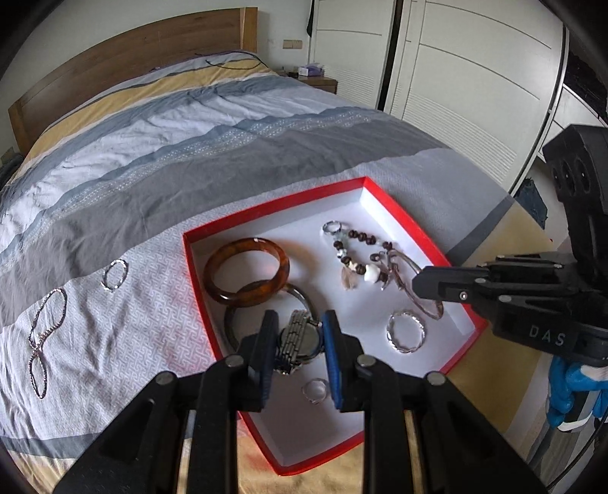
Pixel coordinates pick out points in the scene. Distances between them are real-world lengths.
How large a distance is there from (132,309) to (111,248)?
3.82 inches

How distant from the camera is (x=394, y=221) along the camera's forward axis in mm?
234

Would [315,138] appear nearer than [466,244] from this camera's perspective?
No

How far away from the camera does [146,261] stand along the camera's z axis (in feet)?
0.69

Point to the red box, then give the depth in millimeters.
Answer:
[403, 213], 217 millimeters

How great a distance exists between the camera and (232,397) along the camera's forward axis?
62mm

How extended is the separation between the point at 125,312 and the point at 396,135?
1.839 feet

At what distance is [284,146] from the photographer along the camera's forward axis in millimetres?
351

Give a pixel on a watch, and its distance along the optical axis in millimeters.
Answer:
[298,336], 108 millimeters

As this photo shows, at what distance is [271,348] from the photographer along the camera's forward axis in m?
0.09

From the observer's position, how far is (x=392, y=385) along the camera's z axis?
6.3 centimetres

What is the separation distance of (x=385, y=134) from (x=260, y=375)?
501mm

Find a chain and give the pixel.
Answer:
(46,334)

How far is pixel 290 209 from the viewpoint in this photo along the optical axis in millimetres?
231

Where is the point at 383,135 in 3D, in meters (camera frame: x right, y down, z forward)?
(0.173, -0.254, 0.422)

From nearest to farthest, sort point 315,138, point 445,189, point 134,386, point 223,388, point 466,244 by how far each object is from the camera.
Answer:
point 223,388 → point 134,386 → point 466,244 → point 445,189 → point 315,138

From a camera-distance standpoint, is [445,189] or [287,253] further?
[445,189]

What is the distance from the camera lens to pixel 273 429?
5.29 inches

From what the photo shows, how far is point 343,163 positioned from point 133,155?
41.5 cm

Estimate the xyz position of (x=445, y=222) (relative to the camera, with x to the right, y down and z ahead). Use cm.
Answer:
(19.4, -4.5, 26.8)
